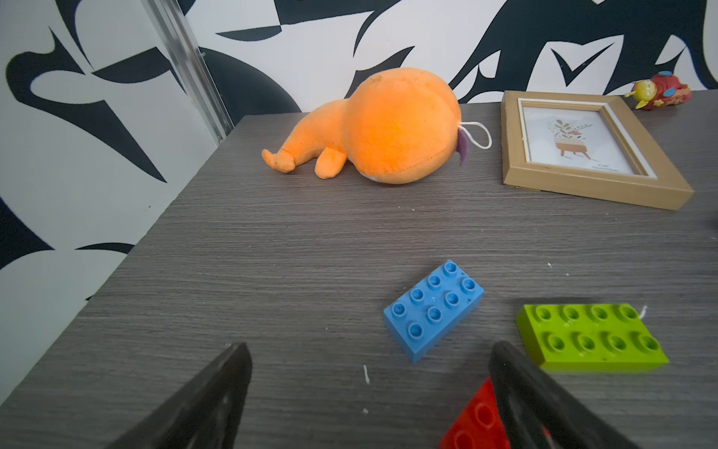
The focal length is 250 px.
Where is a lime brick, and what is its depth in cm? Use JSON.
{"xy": [577, 337], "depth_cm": 14.3}
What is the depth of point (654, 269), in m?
0.190
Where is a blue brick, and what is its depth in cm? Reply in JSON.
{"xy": [432, 307], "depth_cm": 16.0}
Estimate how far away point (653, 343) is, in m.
0.140
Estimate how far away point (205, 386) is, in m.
0.076
